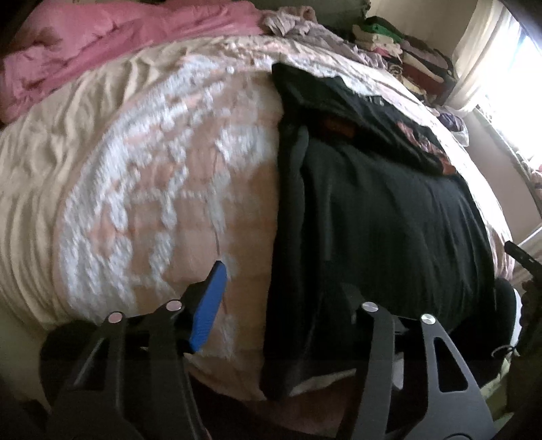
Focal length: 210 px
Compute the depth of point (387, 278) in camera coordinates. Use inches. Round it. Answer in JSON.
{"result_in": 6}
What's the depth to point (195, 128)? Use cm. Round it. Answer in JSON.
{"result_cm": 19}
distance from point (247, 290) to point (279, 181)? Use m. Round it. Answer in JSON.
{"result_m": 0.09}
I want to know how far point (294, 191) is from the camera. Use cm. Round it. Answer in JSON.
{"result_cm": 16}
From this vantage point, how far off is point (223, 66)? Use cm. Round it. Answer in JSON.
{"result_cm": 33}
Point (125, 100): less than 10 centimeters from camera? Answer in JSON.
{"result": false}
